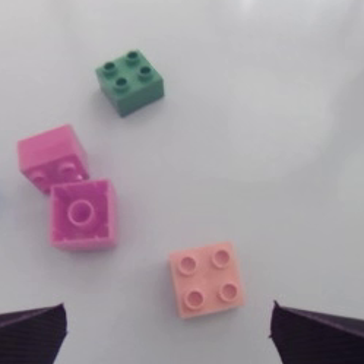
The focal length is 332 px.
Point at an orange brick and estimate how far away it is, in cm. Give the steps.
Pixel: (206, 279)
Edges: (200, 248), (212, 314)
Size in the image = sqrt((212 - 200)^2 + (314 - 248)^2) = 67 px
Actual size ≈ 3.2 cm
Distance = focal length * actual size / size in the image = 332 * 3.2 / 67 = 15.9 cm
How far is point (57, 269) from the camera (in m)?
0.175
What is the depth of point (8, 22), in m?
0.231
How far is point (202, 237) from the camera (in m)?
0.177
